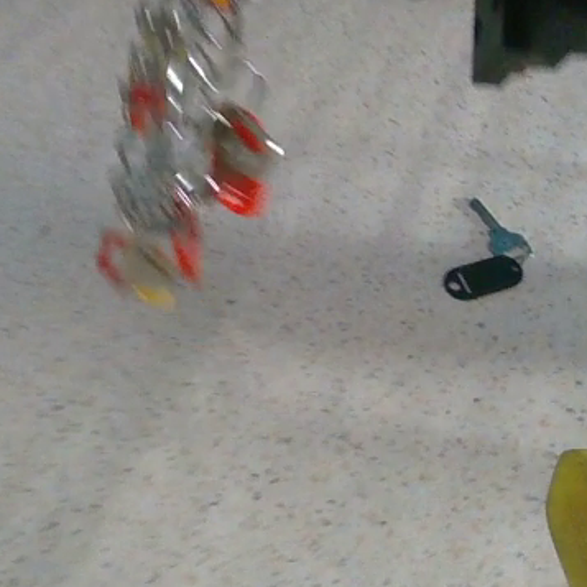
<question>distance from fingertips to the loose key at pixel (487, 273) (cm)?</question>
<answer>The separation between the fingertips and the loose key at pixel (487, 273) measures 32.6 cm.</answer>
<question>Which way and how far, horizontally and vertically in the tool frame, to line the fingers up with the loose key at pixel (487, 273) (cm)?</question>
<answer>To line the gripper up with the loose key at pixel (487, 273) in its own frame, it should move 14.7 cm right and 11.5 cm down.</answer>
